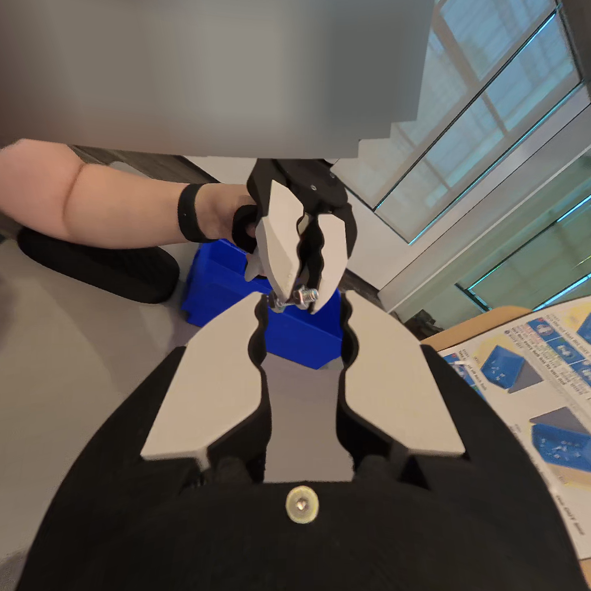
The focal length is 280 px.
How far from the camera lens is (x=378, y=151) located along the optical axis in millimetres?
2841

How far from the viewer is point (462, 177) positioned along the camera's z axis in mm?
3072

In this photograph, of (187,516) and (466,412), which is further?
(466,412)

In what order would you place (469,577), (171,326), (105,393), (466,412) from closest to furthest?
(469,577)
(466,412)
(105,393)
(171,326)

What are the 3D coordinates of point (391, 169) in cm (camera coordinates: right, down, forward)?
(101.1, -131.3, 295.7)

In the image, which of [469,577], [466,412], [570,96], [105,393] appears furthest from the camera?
[570,96]

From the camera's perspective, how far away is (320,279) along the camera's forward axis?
0.180m

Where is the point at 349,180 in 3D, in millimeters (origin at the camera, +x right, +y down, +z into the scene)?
(577, -1204, 2995)

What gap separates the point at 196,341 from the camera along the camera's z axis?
0.097 metres

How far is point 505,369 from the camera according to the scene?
0.413m

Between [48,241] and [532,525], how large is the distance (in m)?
0.484

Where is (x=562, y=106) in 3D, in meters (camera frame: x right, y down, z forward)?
(2.570, -1.806, 2.669)

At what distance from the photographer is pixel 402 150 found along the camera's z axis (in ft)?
9.358

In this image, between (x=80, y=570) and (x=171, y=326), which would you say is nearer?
(x=80, y=570)

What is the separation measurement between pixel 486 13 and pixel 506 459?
11.509 ft

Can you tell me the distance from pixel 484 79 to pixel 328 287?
11.441 feet

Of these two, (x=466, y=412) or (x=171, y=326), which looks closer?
(x=466, y=412)

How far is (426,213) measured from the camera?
129.83 inches

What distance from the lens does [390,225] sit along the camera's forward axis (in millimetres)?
3298

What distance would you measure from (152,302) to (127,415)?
383 mm

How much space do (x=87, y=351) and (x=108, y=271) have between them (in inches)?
4.65

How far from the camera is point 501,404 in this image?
38.8cm
